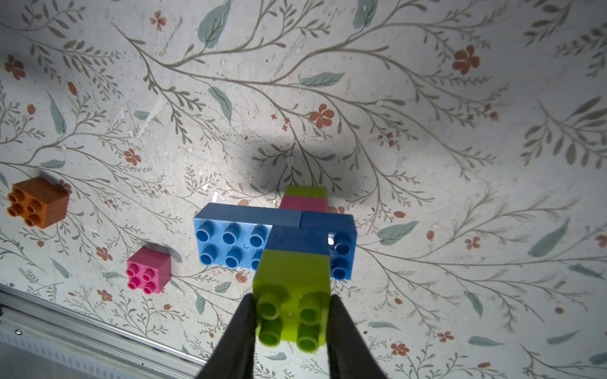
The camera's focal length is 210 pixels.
range point 419,225 to the lime green square studded brick at 292,273: 132 millimetres.
closer one (point 438,317, point 247,112): Point 247,112.
point 503,45 distance from lens: 124 millimetres.
